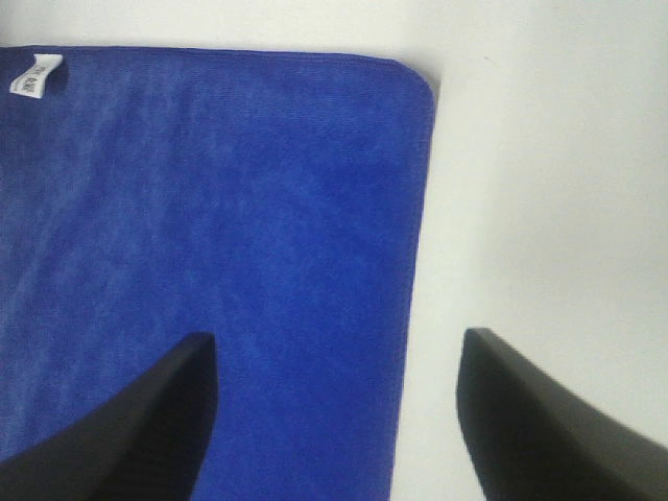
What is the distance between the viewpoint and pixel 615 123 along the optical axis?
0.24 metres

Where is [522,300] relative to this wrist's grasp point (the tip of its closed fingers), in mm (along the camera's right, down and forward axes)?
(93, 2, 140)

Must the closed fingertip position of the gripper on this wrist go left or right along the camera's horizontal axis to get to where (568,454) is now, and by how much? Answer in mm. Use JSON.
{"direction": "right", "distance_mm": 31}

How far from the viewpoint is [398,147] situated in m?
0.27

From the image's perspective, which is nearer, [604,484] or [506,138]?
[604,484]

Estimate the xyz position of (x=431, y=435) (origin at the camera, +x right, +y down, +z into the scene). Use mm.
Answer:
(51, 108, 278)

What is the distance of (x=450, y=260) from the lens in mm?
272

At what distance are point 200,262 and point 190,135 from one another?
78 millimetres

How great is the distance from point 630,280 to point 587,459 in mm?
203

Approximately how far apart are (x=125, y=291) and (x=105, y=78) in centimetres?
13.9

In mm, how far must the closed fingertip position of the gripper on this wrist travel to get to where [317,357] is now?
180

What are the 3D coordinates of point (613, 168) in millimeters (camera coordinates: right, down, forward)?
(129, -30, 244)

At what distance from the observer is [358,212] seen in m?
0.28

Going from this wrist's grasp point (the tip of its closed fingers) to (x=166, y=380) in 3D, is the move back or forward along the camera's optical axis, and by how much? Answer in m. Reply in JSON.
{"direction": "back", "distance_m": 0.029}

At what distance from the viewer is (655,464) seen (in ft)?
0.22

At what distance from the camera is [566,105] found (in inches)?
9.87

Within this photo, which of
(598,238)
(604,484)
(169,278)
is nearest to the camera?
(604,484)

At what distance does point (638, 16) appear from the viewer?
0.24 m

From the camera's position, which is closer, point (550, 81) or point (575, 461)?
point (575, 461)

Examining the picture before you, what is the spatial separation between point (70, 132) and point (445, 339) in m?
0.28

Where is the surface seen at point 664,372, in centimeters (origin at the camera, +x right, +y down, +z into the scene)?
(15.0, 6.3, 24.0)

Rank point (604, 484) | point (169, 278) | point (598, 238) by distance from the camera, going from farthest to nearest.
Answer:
point (169, 278)
point (598, 238)
point (604, 484)

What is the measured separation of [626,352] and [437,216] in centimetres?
10.7

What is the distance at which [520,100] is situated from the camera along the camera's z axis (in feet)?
0.84

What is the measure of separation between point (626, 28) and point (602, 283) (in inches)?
4.62

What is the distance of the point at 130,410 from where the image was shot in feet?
0.27

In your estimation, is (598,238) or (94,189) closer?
(598,238)
